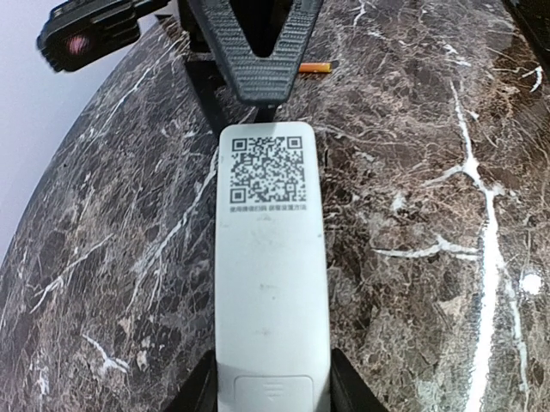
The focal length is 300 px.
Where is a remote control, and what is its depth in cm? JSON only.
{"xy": [271, 275], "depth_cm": 8.8}
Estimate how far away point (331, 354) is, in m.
0.088
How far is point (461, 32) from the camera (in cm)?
25.2
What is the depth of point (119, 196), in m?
0.293
